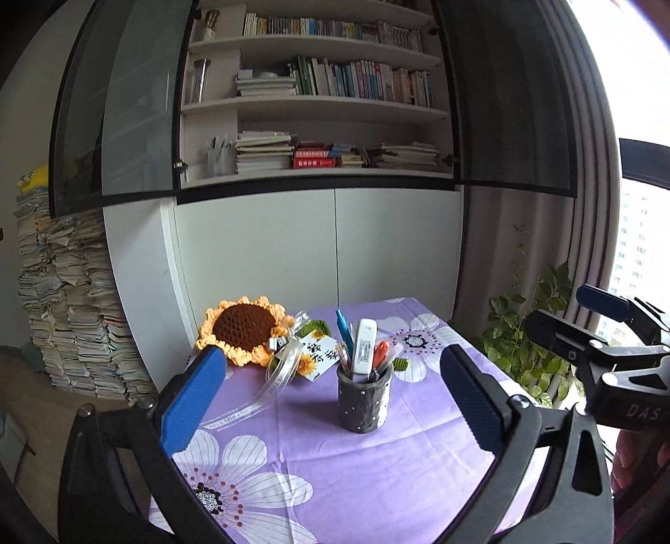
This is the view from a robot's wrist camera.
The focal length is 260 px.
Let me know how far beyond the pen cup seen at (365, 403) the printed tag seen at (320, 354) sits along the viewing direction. 6.3 inches
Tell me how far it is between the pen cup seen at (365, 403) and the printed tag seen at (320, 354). 6.8 inches
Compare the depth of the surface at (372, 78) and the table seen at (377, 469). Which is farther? The surface at (372, 78)
